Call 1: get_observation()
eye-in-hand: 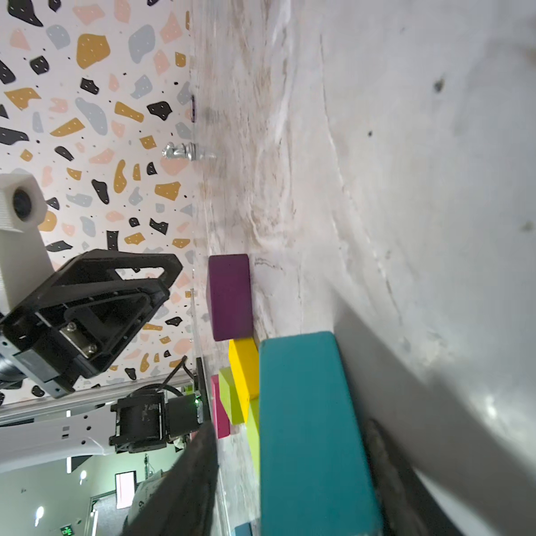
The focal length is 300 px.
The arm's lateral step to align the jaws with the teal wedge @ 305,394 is 0.004 m right.
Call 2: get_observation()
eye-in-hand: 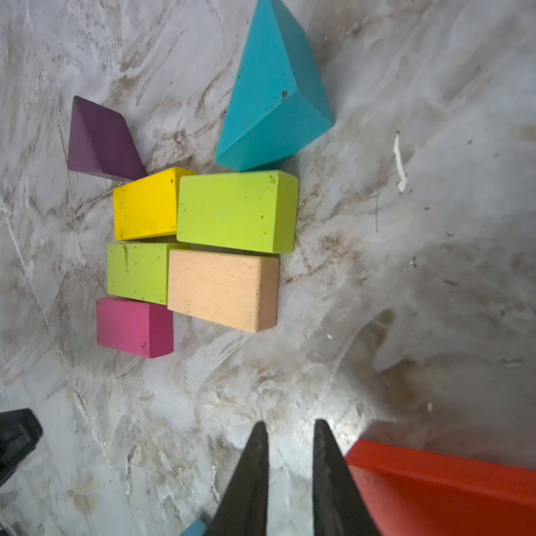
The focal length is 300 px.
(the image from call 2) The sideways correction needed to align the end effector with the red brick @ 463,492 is 0.046 m right.
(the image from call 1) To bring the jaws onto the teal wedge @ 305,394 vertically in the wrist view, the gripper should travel 0.011 m up.
